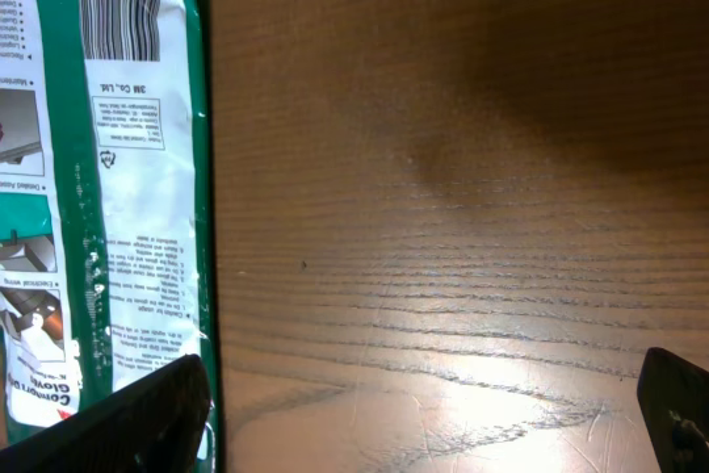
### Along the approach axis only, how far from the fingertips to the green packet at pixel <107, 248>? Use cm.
11.0 cm

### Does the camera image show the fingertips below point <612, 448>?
no

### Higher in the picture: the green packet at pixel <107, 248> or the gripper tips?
the green packet at pixel <107, 248>

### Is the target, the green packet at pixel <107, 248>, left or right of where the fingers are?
left

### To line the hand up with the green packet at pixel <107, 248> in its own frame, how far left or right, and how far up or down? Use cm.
15.1 cm left, then 2.0 cm down

